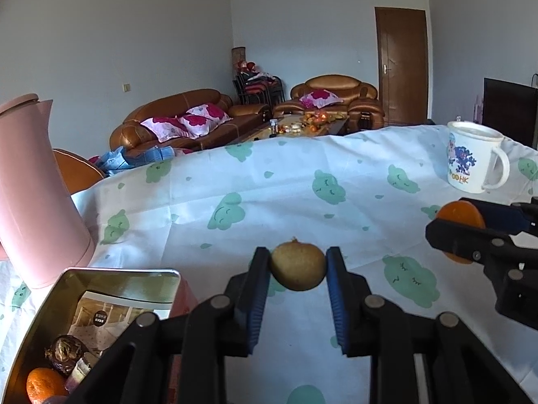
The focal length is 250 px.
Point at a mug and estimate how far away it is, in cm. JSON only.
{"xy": [473, 145], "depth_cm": 29.1}
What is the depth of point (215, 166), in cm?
35.3
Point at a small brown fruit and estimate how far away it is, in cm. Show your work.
Position in the image: (299, 265)
Edge pixels: (271, 264), (326, 264)
Size in the image = 326 − 271 = 55 px
Real size ≈ 2.5 cm
Distance = focal length × real size ÷ size in the image = 250 × 2.5 ÷ 55 = 11.4 cm
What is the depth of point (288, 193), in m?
0.349
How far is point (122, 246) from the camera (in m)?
0.254
